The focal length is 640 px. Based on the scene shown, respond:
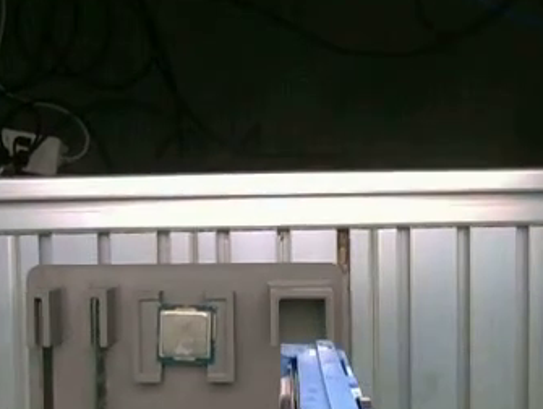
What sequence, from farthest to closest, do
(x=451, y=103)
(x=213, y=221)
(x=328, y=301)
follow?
(x=451, y=103) > (x=213, y=221) > (x=328, y=301)

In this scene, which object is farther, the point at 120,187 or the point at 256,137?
the point at 256,137

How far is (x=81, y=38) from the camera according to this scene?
4.146 feet

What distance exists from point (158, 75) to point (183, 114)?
0.090 m

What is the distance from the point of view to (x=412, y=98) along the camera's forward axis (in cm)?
124.1

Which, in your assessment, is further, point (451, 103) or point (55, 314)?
point (451, 103)

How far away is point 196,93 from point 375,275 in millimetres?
893

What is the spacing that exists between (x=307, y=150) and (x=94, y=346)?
89.1cm

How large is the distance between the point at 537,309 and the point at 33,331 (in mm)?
324

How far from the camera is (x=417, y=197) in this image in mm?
421

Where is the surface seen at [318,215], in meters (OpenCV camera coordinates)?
(0.031, 0.007, 0.422)

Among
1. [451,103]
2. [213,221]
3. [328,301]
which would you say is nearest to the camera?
[328,301]

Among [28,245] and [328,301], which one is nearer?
[328,301]

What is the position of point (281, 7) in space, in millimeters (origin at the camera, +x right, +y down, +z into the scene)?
(19, -374, 1247)

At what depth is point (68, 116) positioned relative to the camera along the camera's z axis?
126.1 cm

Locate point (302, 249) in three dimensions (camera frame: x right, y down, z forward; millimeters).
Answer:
(20, 29, 420)

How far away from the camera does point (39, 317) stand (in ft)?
1.307

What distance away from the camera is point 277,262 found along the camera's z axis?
416 millimetres

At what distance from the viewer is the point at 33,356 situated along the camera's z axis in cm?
40.1

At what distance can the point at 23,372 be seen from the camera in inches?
16.64

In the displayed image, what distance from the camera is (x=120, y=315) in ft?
1.346

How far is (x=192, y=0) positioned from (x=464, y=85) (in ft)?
1.791

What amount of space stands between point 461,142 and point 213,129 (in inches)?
18.81
